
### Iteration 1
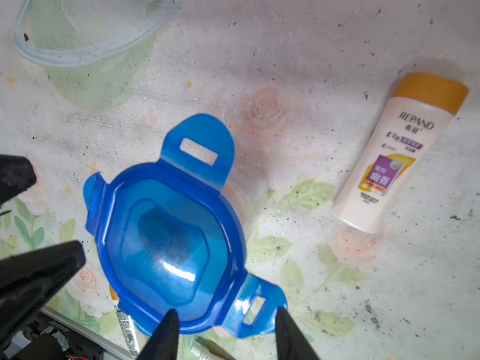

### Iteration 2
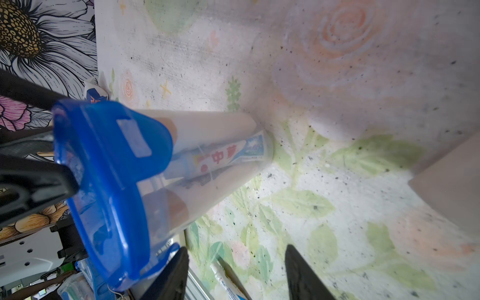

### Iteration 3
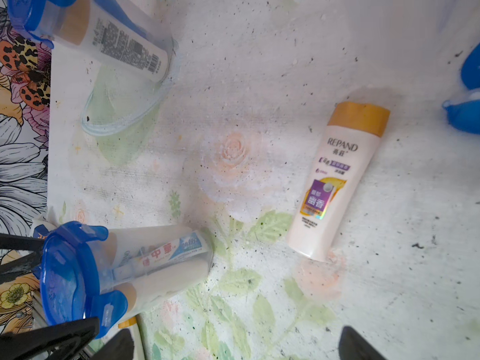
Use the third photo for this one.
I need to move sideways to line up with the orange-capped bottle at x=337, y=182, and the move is 79 millimeters to the right.
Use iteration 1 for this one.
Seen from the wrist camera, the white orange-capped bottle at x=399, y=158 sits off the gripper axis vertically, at 34 millimeters up.

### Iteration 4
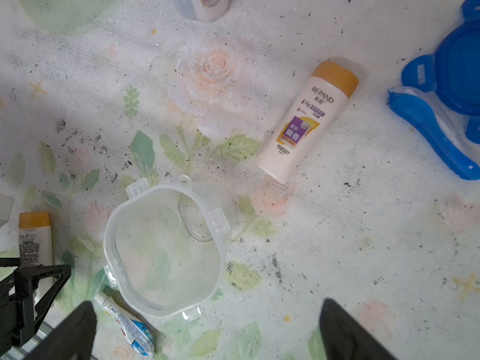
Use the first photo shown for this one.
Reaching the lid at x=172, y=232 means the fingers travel 26 millimeters to the left, 25 millimeters up and 23 millimeters forward.
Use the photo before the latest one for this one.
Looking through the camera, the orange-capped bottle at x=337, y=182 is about 177 millimeters away.
